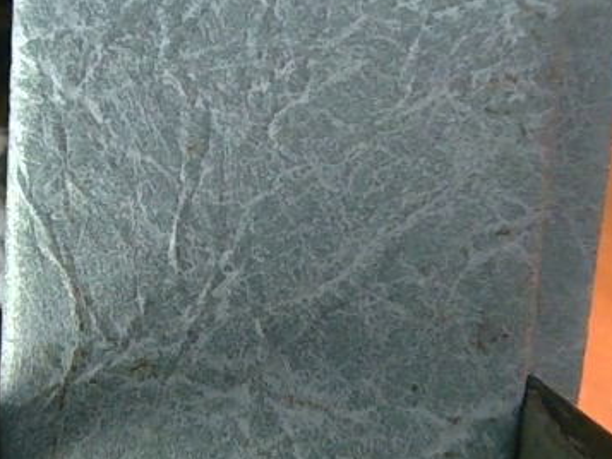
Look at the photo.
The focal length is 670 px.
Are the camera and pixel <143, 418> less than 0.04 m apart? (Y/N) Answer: N
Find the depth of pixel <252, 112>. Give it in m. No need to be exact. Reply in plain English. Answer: From the lens, pixel <252, 112> is about 0.07 m away.
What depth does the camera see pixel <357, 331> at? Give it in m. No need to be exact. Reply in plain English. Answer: The distance from the camera to pixel <357, 331> comes out to 0.08 m.
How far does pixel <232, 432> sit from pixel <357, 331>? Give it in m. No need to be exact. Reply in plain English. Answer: Measured in 3D, the distance from pixel <357, 331> to pixel <232, 432> is 0.02 m.
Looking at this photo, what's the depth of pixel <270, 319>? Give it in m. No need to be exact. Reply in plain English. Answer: The estimated depth of pixel <270, 319> from the camera is 0.08 m.
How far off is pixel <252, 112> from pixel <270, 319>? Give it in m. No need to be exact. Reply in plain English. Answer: The real-world distance between pixel <270, 319> and pixel <252, 112> is approximately 0.02 m.
